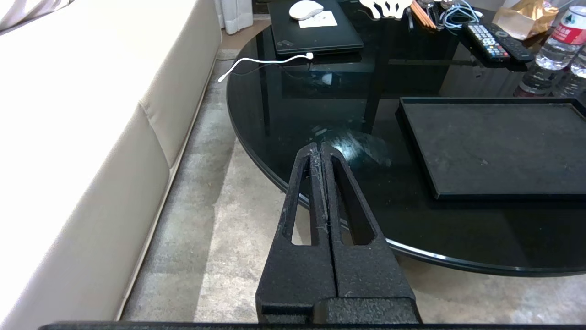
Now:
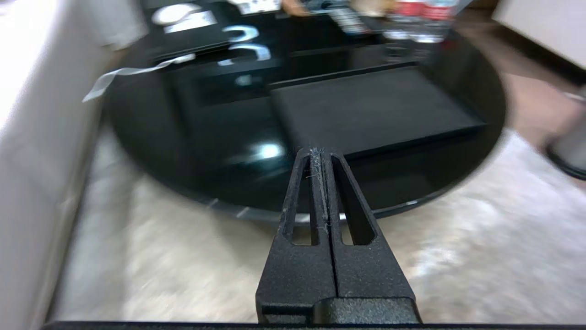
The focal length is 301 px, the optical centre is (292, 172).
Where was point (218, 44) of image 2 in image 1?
[345, 46]
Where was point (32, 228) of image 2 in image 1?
[148, 186]
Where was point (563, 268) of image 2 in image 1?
out of view
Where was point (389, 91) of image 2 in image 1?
[536, 129]
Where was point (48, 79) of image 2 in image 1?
[180, 54]
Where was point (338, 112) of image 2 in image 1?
[472, 142]
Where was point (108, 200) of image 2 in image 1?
[204, 173]
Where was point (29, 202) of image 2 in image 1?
[150, 162]
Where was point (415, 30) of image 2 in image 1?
[576, 62]
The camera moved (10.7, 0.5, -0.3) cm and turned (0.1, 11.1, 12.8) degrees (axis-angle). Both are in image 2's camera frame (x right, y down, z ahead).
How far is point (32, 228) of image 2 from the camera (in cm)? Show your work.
Same point in image 1: (148, 186)
Lens distortion: small
Without the rotation = (148, 186) rotated by (-0.1, -11.1, -12.8) degrees = (76, 231)
Disparity in x = 76 − 32 = 44 px
Pixels from centre = 76 − 292 = -216 px
Depth = (focal length × move right − pixels from centre × move ahead) / disparity = (301 × 10.7 − (-216) × (-0.3)) / 44 = (3220.7 − 64.8) / 44 = 3155.9 / 44 = 71.7 cm
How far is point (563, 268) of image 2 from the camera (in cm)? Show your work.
Same point in image 1: out of view, so can't triangulate
Estimated depth ≈ 83.6 cm
